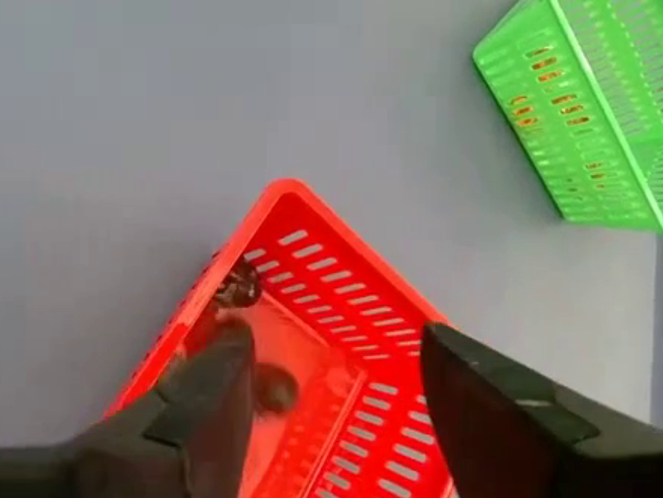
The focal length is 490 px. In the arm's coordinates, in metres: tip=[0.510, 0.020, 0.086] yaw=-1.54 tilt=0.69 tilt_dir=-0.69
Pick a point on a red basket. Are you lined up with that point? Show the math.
Red basket: at (345, 482)
Going straight down, the gripper lands at: (201, 348)
Offset right in the image ≈ 0.056 m
Offset up in the image ≈ -0.053 m
Image right, in the arm's axes = (cos(yaw), sin(yaw)) = (cos(-1.54), sin(-1.54)) = (0.031, -1.000)
Image up, in the arm's axes = (-sin(yaw), cos(yaw)) = (1.000, 0.031)
Move = offset right · image right + offset up · image up = 0.056 · (0.031, -1.000) + (-0.053) · (1.000, 0.031) = (-0.051, -0.058) m
Target = tip + move = (0.510, 0.020) + (-0.051, -0.058) = (0.459, -0.038) m
Length of the move = √((-0.051)² + (-0.058)²) = 0.077 m
Lined up (within 0.02 m)? 0.077 ≥ 0.02, so no
